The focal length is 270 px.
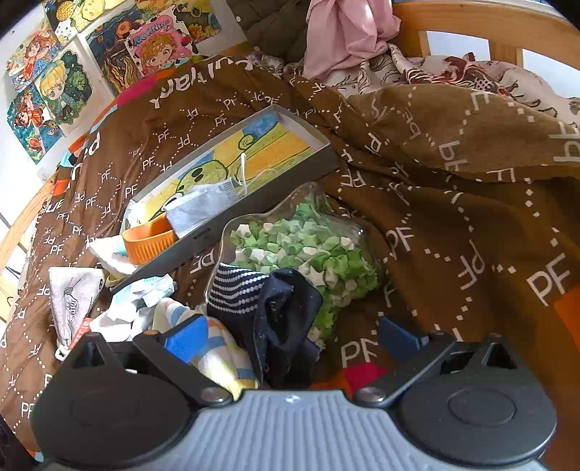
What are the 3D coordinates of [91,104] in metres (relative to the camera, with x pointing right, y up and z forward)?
(-0.864, 0.630, 0.772)

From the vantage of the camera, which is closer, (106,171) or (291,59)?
(106,171)

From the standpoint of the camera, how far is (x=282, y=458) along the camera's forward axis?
38mm

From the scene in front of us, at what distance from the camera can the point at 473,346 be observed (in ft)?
0.24

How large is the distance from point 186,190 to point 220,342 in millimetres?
359

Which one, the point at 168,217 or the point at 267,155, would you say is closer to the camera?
the point at 168,217

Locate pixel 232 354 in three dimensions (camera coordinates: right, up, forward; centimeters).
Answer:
(-3.8, -6.4, 15.6)

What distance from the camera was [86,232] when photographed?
456 millimetres

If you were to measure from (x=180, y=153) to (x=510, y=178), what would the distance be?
56.7 cm

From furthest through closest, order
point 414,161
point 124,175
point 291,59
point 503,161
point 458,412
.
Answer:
point 291,59, point 124,175, point 414,161, point 503,161, point 458,412

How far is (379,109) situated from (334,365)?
0.895 feet

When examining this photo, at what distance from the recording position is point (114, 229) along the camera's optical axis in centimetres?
44.7

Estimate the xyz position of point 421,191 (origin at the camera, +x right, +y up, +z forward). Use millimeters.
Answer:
(106, 50, 203)

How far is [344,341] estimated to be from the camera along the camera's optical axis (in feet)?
0.64

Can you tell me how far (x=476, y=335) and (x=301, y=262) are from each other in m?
0.14

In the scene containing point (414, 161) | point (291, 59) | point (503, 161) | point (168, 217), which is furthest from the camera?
point (291, 59)

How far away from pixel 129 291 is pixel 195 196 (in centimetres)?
13.3

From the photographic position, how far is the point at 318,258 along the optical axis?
0.636ft

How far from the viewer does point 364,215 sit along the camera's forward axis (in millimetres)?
248

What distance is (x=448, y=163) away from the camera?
0.19m

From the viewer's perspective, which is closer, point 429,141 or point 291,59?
point 429,141

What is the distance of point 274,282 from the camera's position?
14.4 centimetres

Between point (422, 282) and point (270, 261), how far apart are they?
11.8 cm
